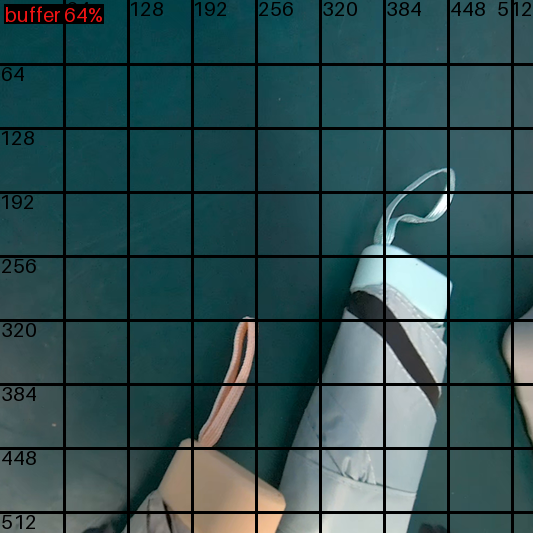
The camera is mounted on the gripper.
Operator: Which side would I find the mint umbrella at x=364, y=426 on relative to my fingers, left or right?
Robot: right
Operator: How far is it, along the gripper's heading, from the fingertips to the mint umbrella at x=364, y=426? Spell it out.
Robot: five centimetres
